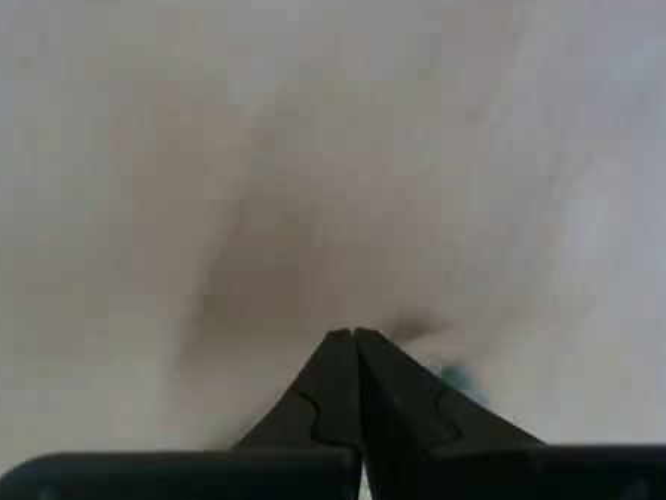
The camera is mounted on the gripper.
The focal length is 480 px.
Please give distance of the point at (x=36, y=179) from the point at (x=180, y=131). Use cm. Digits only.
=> 2.7
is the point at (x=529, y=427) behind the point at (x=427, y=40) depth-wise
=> Yes
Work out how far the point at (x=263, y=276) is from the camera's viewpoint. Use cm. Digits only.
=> 10.2
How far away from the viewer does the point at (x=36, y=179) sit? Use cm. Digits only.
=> 8.4
